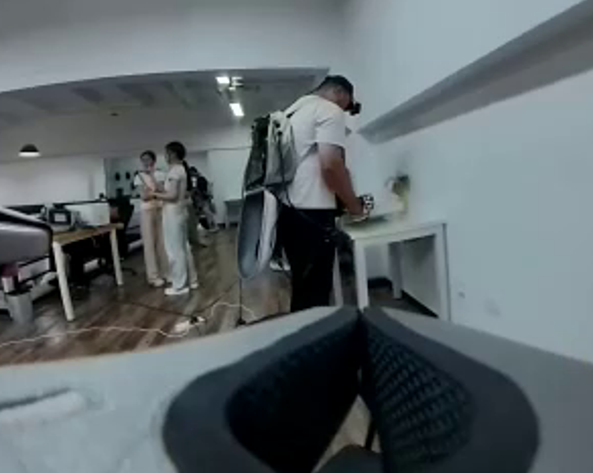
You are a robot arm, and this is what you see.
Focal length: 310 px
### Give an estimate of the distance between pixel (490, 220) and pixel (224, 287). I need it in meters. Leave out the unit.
2.85

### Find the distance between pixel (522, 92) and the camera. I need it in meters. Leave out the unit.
0.90

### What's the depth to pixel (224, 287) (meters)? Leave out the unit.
3.49

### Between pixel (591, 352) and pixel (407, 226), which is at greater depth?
pixel (407, 226)

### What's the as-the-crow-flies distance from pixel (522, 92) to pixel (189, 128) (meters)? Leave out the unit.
5.34

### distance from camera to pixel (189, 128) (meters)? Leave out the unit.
5.23

